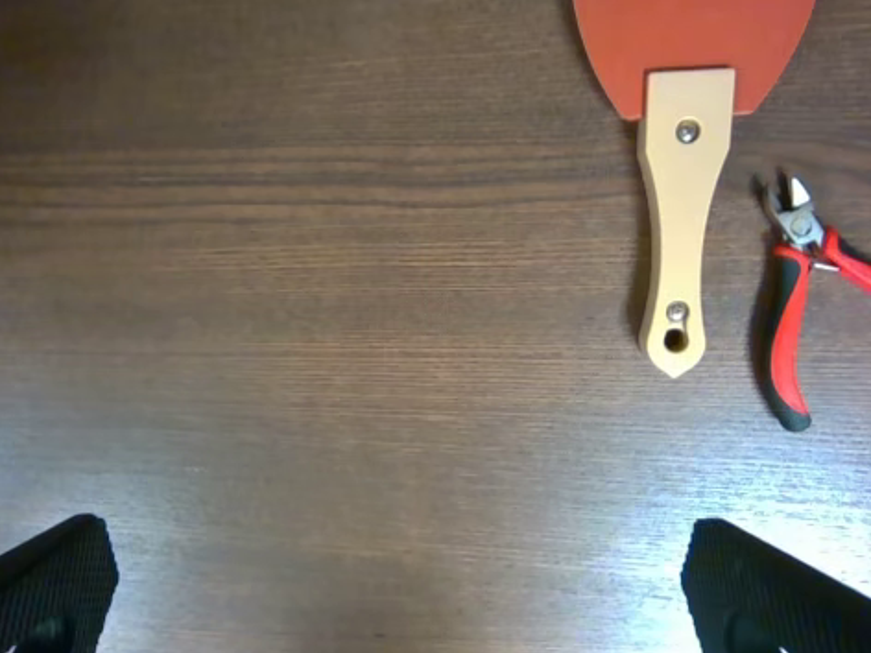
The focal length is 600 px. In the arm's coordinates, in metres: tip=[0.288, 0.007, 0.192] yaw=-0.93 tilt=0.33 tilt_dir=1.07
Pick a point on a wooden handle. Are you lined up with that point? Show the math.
Wooden handle: pixel (683, 135)
Spot straight below the gripper: (455, 346)
Error right in the image ≈ 0.096 m
Error up in the image ≈ 0.095 m
Image right, in the arm's axes = (cos(yaw), sin(yaw)) = (cos(-0.93), sin(-0.93)) = (0.598, -0.802)
Image up, in the arm's axes = (-sin(yaw), cos(yaw)) = (0.802, 0.598)
Move = error right × image right + error up × image up = 0.096 × (0.598, -0.802) + 0.095 × (0.802, 0.598) = (0.134, -0.020) m
Goal = tip + move = (0.288, 0.007) + (0.134, -0.020) = (0.422, -0.013) m
Length of the move = √(0.134² + (-0.020)²) = 0.135 m
Lined up (within 0.02 m)? 0.135 ≥ 0.02, so no
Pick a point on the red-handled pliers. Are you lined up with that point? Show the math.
Red-handled pliers: pixel (814, 248)
Spot straight below the gripper: (455, 346)
Error right in the image ≈ 0.155 m
Error up in the image ≈ 0.049 m
Image right, in the arm's axes = (cos(yaw), sin(yaw)) = (cos(-0.93), sin(-0.93)) = (0.598, -0.802)
Image up, in the arm's axes = (-sin(yaw), cos(yaw)) = (0.802, 0.598)
Move = error right × image right + error up × image up = 0.155 × (0.598, -0.802) + 0.049 × (0.802, 0.598) = (0.132, -0.095) m
Goal = tip + move = (0.288, 0.007) + (0.132, -0.095) = (0.420, -0.088) m
Length of the move = √(0.132² + (-0.095)²) = 0.163 m
Lined up (within 0.02 m)? 0.163 ≥ 0.02, so no
